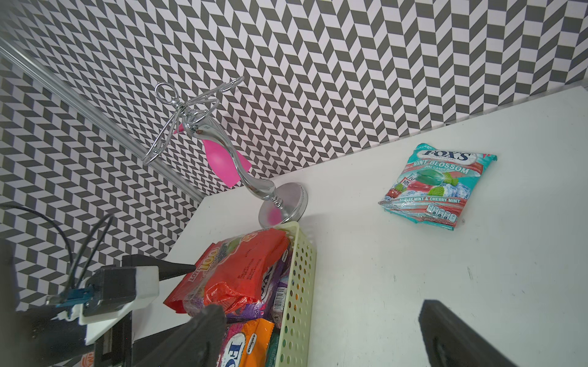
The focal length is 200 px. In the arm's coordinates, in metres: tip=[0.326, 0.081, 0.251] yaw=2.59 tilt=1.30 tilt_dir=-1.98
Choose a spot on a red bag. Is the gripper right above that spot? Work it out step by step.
Red bag: pixel (225, 280)
Where the gripper would land: below the image
Error right in the image: about -0.200 m
Error up in the image: about 0.100 m
Image right, in the arm's axes = (cos(yaw), sin(yaw)) = (cos(2.59), sin(2.59)) = (-0.852, 0.524)
Image up, in the arm's axes = (-sin(yaw), cos(yaw)) = (-0.524, -0.852)
Move = error right * image right + error up * image up = -0.200 * (-0.852, 0.524) + 0.100 * (-0.524, -0.852) = (0.118, -0.190) m
Target = tip + move = (0.326, 0.081) + (0.118, -0.190) = (0.444, -0.109) m
Distance to move = sqrt(0.118^2 + (-0.190)^2) = 0.224 m
Lined up (within 0.02 m)? 0.224 >= 0.02, so no
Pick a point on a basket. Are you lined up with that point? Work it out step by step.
Basket: pixel (295, 333)
Where the gripper would land: below the image
Error right in the image: about -0.122 m
Error up in the image: about 0.046 m
Image right, in the arm's axes = (cos(yaw), sin(yaw)) = (cos(2.59), sin(2.59)) = (-0.852, 0.524)
Image up, in the arm's axes = (-sin(yaw), cos(yaw)) = (-0.524, -0.852)
Move = error right * image right + error up * image up = -0.122 * (-0.852, 0.524) + 0.046 * (-0.524, -0.852) = (0.080, -0.103) m
Target = tip + move = (0.326, 0.081) + (0.080, -0.103) = (0.406, -0.022) m
Distance to move = sqrt(0.080^2 + (-0.103)^2) = 0.130 m
Lined up (within 0.02 m)? 0.130 >= 0.02, so no
